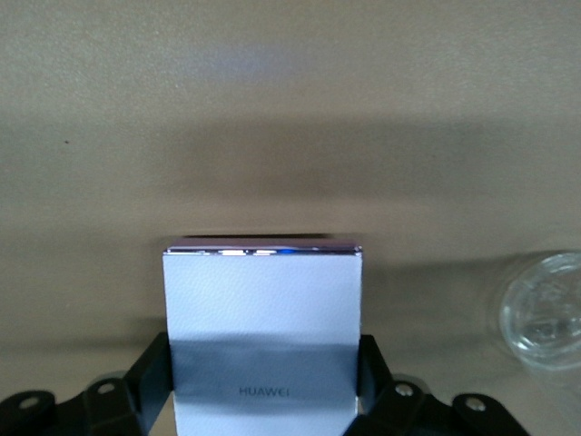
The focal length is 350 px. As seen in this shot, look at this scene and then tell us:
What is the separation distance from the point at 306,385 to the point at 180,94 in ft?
0.40

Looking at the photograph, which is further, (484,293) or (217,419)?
(484,293)

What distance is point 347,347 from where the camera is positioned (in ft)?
0.43

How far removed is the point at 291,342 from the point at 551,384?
15.1 centimetres

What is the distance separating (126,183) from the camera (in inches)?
5.48

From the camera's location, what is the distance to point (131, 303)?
0.505ft

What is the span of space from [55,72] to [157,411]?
0.13 m

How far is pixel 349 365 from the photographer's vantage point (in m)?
0.13

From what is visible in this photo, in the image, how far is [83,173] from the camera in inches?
5.39

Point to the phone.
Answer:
[263, 336]

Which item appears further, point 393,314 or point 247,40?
point 393,314

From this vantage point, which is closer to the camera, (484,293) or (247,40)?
(247,40)

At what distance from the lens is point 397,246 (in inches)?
6.07

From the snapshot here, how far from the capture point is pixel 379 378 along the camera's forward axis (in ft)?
0.38

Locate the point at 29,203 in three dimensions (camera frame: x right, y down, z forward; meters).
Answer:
(-0.105, -0.007, 0.139)

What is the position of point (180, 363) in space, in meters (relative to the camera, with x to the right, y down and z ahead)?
(-0.043, 0.055, 0.134)

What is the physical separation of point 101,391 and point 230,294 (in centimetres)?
4.9

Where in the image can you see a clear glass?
(542, 308)

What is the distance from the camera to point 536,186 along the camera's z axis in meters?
0.15
